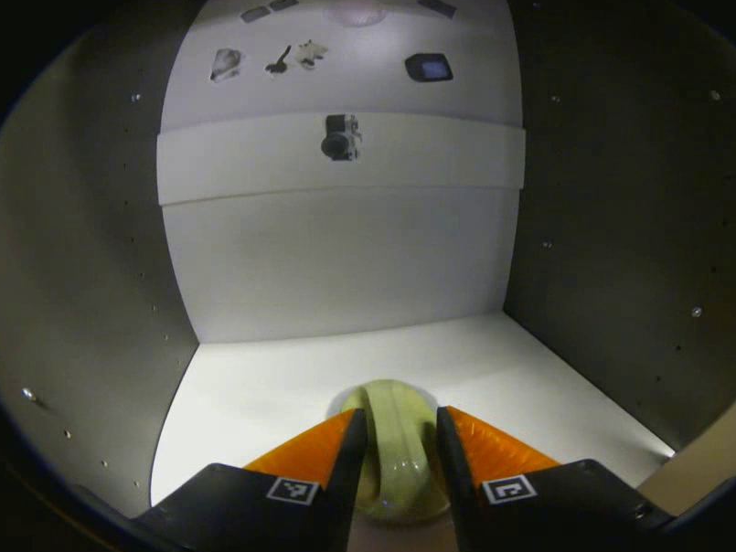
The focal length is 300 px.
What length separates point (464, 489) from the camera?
6.7 cm

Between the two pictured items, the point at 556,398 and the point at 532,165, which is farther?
the point at 532,165

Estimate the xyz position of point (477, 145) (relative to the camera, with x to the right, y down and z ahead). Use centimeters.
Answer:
(9.9, -13.8, 23.4)

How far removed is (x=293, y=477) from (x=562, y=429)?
0.18 m

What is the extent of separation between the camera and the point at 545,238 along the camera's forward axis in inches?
9.37

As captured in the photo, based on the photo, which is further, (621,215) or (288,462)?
(621,215)

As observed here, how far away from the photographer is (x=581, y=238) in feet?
0.63

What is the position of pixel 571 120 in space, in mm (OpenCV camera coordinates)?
(166, -149, 167)

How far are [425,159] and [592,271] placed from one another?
179mm

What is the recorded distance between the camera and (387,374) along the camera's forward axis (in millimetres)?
234

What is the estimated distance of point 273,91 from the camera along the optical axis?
0.642 ft

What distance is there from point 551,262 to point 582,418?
0.16 m

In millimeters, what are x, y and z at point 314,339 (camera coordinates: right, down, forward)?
(-55, 74, 291)

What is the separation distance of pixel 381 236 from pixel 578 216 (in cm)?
17.4

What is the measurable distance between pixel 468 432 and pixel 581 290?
173 mm

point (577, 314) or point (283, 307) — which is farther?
point (283, 307)

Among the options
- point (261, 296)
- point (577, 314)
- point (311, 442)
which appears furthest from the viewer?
point (261, 296)

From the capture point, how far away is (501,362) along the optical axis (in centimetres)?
23.5

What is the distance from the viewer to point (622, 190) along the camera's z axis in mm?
140

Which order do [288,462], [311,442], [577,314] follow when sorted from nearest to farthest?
[288,462] → [311,442] → [577,314]

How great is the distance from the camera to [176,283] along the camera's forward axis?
24.3cm

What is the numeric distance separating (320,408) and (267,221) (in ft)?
0.58

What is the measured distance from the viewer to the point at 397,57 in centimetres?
19.5
